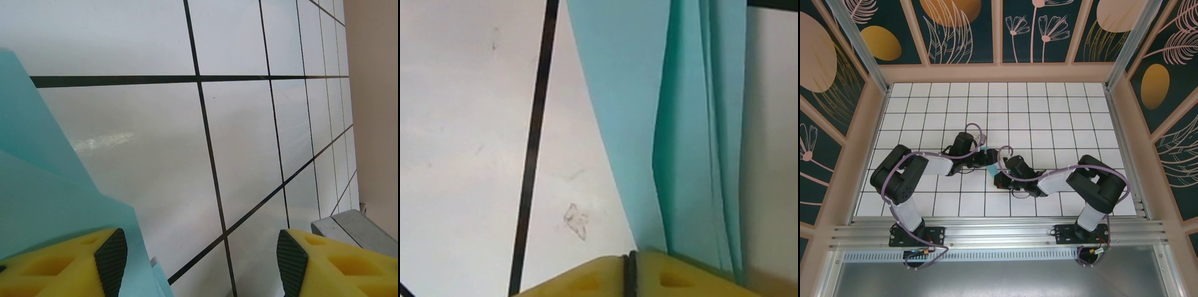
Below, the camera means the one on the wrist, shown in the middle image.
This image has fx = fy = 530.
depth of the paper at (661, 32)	8.9 centimeters
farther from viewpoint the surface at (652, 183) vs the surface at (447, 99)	the surface at (447, 99)
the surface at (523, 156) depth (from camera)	12.3 centimeters
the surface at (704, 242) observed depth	8.8 centimeters
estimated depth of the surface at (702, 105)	8.5 centimeters
